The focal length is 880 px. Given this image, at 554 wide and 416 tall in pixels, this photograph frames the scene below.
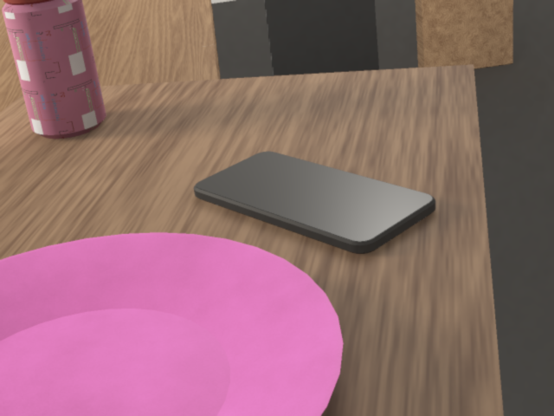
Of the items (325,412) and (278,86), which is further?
(278,86)

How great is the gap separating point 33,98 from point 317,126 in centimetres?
23.8

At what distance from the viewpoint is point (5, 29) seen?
45.86 inches

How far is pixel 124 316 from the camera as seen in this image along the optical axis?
47.1 cm

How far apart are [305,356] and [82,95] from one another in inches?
16.28

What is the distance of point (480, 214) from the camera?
0.538m

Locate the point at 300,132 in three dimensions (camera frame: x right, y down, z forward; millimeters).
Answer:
(19, -60, 699)

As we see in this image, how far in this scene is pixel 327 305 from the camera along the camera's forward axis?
0.425m

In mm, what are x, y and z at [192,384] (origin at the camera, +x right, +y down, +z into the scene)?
(-39, 82, 410)

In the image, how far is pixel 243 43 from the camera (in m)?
4.135

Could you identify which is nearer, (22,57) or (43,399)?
(43,399)

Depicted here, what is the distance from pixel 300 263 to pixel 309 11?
1719 mm

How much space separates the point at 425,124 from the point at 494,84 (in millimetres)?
2658

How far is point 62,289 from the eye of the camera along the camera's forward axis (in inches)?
19.41

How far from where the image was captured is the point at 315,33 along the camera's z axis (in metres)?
2.172

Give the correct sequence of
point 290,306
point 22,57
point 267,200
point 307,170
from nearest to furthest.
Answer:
1. point 290,306
2. point 267,200
3. point 307,170
4. point 22,57

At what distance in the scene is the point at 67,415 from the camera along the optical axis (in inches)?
15.74

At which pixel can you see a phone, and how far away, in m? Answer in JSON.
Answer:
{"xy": [317, 200], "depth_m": 0.563}
